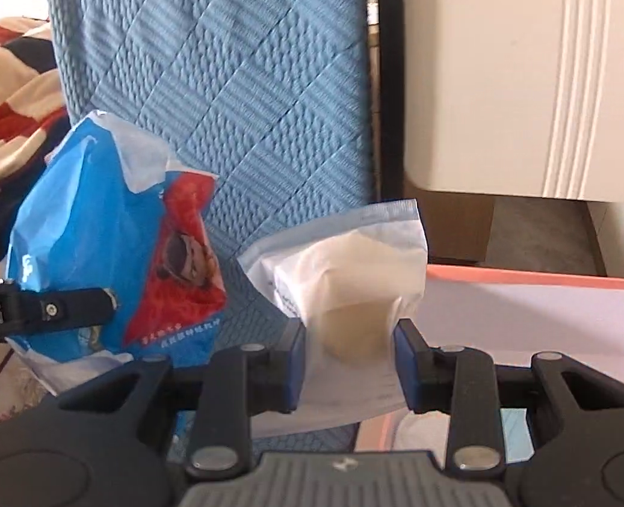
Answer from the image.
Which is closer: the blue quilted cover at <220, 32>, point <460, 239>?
The blue quilted cover at <220, 32>.
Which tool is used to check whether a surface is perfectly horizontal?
A spirit level
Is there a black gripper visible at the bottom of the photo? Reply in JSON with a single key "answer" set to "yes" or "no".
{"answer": "yes"}
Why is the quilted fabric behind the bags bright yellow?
The quilted fabric is blue, not yellow.
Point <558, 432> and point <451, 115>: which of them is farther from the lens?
Point <451, 115>.
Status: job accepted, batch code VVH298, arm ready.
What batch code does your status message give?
The batch code is VVH298.
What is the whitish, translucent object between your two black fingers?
A plastic bag or packet
